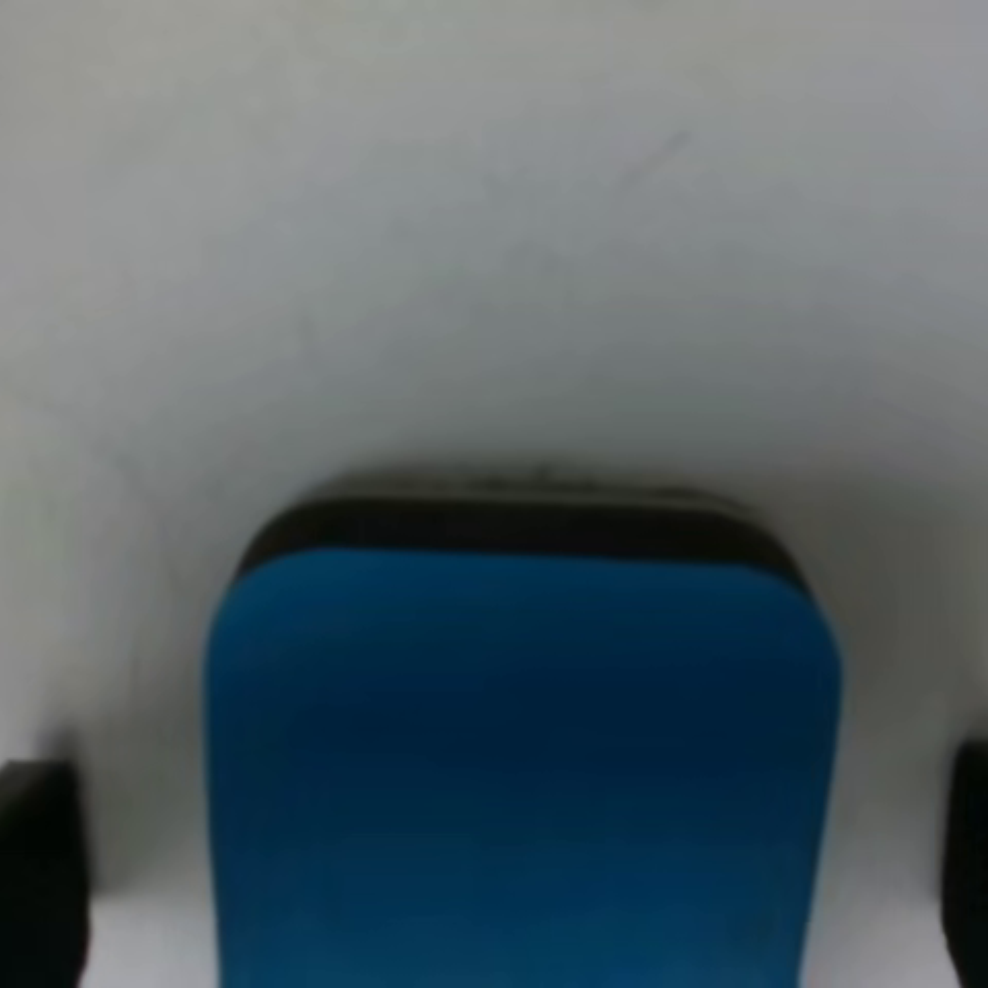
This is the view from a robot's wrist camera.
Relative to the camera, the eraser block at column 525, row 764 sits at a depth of 10.0cm.
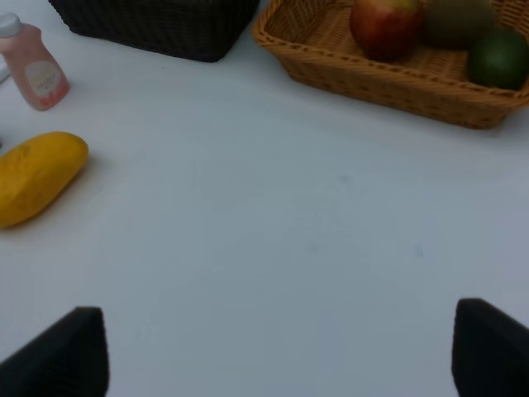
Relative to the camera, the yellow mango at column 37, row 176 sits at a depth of 45.0cm.
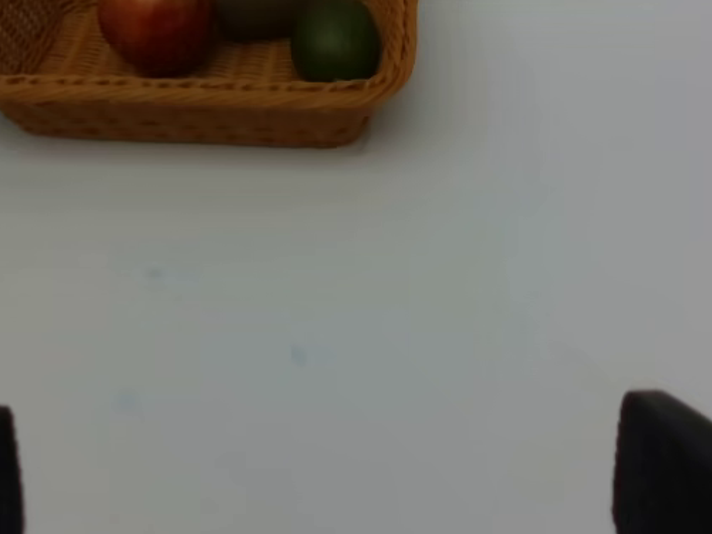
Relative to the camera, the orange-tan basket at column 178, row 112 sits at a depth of 53.2cm.
